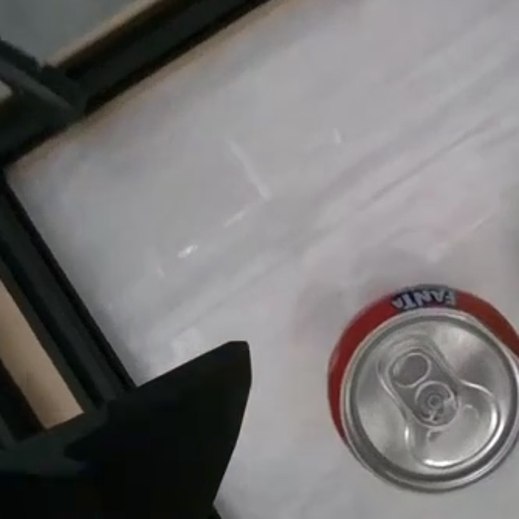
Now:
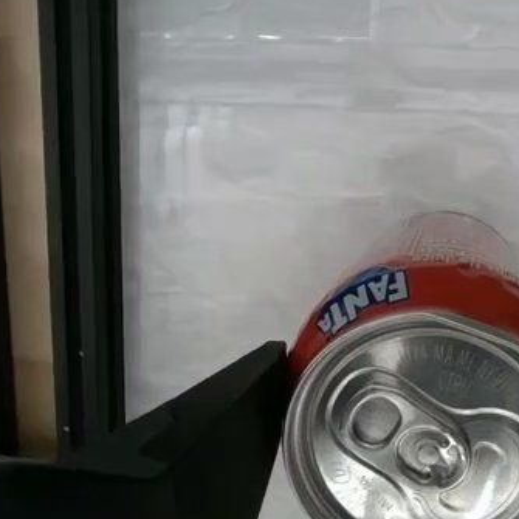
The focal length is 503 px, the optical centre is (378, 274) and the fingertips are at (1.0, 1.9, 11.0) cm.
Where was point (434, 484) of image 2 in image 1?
[434, 422]
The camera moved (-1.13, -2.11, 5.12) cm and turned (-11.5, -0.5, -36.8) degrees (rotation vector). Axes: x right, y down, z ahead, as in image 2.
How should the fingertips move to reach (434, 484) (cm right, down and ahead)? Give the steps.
In image 1: (434, 422)
Lens distortion: small
Without the rotation = (434, 422) rotated by (11.5, 0.5, 36.8) degrees = (371, 329)
Disparity in y = 329 - 484 = -155 px
Pixels from centre = 329 - 274 = 55 px
Depth = (focal length · move down - pixels from centre · move ahead) / disparity = (503 · (-2.11) - 55 · 5.12) / (-155) = (-1061.33 - 281.6) / (-155) = -1342.93 / (-155) = 8.7 cm
Right of the camera = (x - centre x) · depth / focal length = (434 - 378) · 8.7 / 503 = 1.0 cm
Down from the camera = (y - centre y) · depth / focal length = (484 - 274) · 8.7 / 503 = 3.6 cm
Offset = (right, down, depth) - fingertips = (1.0, 3.6, 8.7) - (1.0, 1.9, 11.0) = (0.0, 1.7, -2.3) cm
Is that point where the fingertips would close? maybe
